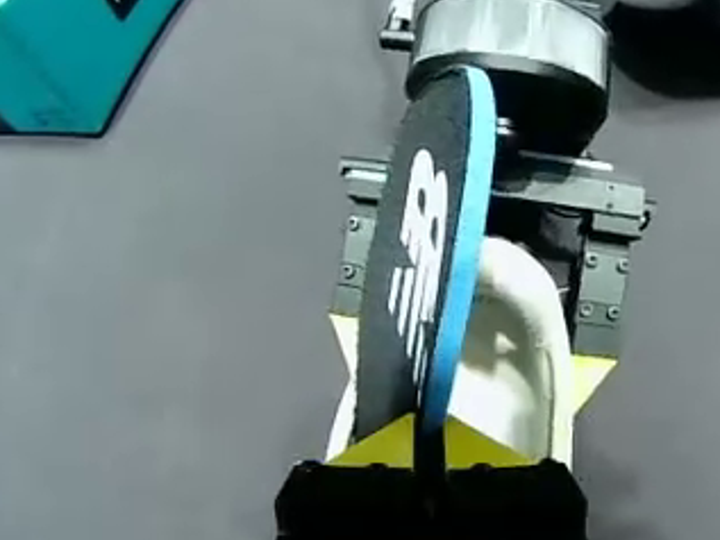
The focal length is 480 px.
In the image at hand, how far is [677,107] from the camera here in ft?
0.840

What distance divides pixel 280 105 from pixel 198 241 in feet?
0.344

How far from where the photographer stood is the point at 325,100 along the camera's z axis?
303 millimetres

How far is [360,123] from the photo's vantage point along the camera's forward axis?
29.2cm

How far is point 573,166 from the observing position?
0.172 m

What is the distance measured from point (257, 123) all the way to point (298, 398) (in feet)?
0.582

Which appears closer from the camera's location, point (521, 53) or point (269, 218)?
point (521, 53)

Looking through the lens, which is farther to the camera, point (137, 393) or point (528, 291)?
point (137, 393)

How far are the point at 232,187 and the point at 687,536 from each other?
1.089ft

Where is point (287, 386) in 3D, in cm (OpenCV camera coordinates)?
(-4.0, 6.1, 24.8)

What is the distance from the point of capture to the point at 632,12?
0.288 m

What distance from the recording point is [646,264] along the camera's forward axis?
231mm

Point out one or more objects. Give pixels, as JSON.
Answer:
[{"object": "shoe", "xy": [521, 348]}, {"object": "insole", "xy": [437, 223]}]

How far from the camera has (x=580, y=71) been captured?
0.117 metres

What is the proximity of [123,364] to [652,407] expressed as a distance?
0.302m

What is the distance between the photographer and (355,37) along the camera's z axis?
0.318m

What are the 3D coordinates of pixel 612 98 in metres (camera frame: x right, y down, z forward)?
(0.160, -0.112, 0.267)

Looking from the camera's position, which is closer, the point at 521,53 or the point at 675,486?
the point at 521,53
